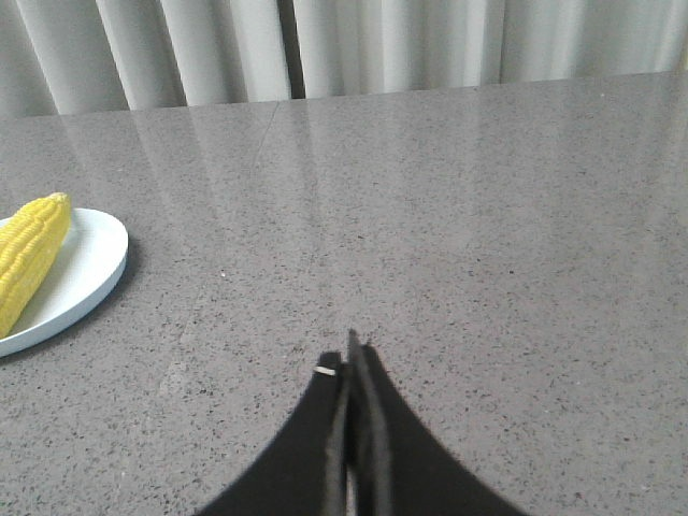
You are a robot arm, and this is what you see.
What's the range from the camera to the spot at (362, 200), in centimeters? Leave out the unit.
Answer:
49.6
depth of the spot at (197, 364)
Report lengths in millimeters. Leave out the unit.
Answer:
342
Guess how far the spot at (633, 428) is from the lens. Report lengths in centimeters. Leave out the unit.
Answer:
27.7
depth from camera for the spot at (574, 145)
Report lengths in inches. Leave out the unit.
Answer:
21.6
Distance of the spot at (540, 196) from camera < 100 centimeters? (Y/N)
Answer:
Y
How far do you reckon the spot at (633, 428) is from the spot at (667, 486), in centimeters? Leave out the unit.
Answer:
3.3
